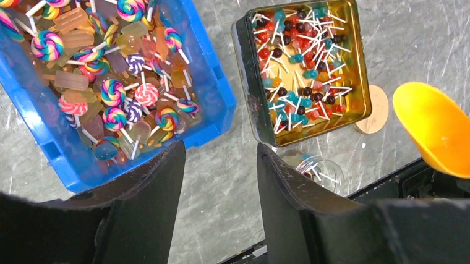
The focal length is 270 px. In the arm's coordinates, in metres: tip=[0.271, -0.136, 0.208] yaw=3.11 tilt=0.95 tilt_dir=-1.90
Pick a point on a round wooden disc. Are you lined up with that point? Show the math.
Round wooden disc: at (369, 125)
Spot straight below the gripper: (170, 132)
Gap right in the image ~ 0.335 m
Gap up in the image ~ 0.009 m
Image right, in the arm's axes = (cos(yaw), sin(yaw)) = (cos(3.11), sin(3.11)) = (-1.000, 0.032)
Image up, in the arm's axes = (-sin(yaw), cos(yaw)) = (-0.032, -1.000)
Move = gap right * image right + gap up * image up = 0.335 * (-1.000, 0.032) + 0.009 * (-0.032, -1.000) = (-0.335, 0.002) m
Goal = tip + move = (0.271, -0.136) + (-0.335, 0.002) = (-0.064, -0.134) m
Length of the move = sqrt((-0.335)**2 + 0.002**2) = 0.335 m
Lined up (within 0.02 m)? 0.335 >= 0.02, so no
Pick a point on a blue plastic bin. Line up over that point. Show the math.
Blue plastic bin: at (70, 157)
Spot straight below the gripper: (170, 132)
Gap right in the image ~ -0.088 m
Gap up in the image ~ -0.015 m
Image right, in the arm's axes = (cos(yaw), sin(yaw)) = (cos(3.11), sin(3.11)) = (-1.000, 0.032)
Image up, in the arm's axes = (-sin(yaw), cos(yaw)) = (-0.032, -1.000)
Move = gap right * image right + gap up * image up = -0.088 * (-1.000, 0.032) + (-0.015) * (-0.032, -1.000) = (0.088, 0.012) m
Goal = tip + move = (0.271, -0.136) + (0.088, 0.012) = (0.359, -0.124) m
Length of the move = sqrt(0.088**2 + 0.012**2) = 0.089 m
Lined up to begin with (within 0.02 m)? 0.089 >= 0.02, so no
